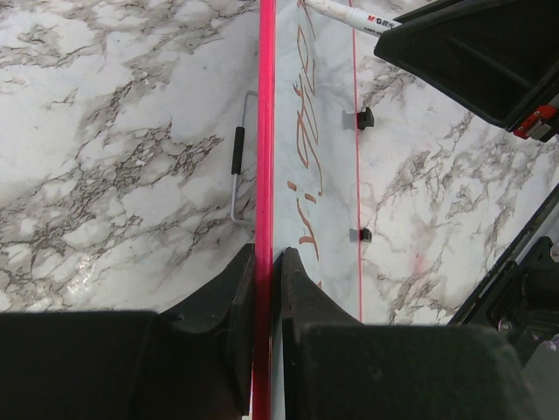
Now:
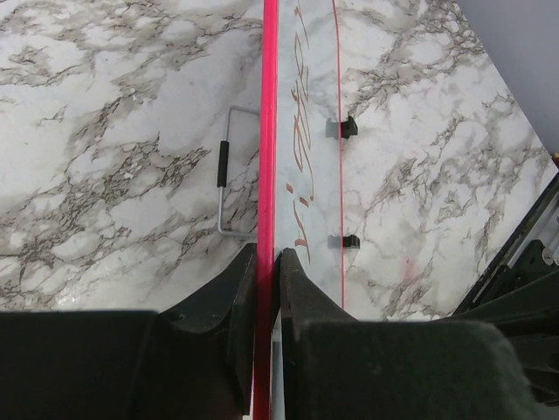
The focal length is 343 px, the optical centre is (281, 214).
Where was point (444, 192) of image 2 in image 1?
[456, 187]
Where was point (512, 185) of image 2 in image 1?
[524, 181]
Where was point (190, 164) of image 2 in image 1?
[203, 152]
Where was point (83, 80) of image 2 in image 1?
[94, 62]
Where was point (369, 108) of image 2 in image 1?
[385, 98]
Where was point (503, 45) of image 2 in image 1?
hidden
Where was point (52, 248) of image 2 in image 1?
[63, 235]
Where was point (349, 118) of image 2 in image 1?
[367, 108]
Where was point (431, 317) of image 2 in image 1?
[438, 312]
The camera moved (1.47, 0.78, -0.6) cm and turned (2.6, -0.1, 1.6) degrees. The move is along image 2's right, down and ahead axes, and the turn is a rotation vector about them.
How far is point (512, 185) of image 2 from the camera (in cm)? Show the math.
In image 1: (524, 181)
Lens distortion: small
Without the rotation = (524, 181) rotated by (-2.6, 0.1, -1.6) degrees = (523, 190)
Parallax in x = 523 - 512 = 11 px
Pixels from centre = 523 - 281 = 242 px
Depth = (focal length * move right - pixels from centre * move ahead) / parallax = (343 * 1.47 - 242 * (-0.6)) / 11 = (504.21 - (-145.2)) / 11 = 649.41 / 11 = 59.0 cm
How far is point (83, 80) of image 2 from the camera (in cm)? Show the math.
In image 1: (94, 62)
Lens distortion: small
Without the rotation = (94, 62) rotated by (-2.6, 0.1, -1.6) degrees = (94, 86)
Parallax in x = 94 - 83 = 11 px
Pixels from centre = 94 - 281 = -187 px
Depth = (focal length * move right - pixels from centre * move ahead) / parallax = (343 * 1.47 - (-187) * (-0.6)) / 11 = (504.21 - 112.2) / 11 = 392.01 / 11 = 35.6 cm
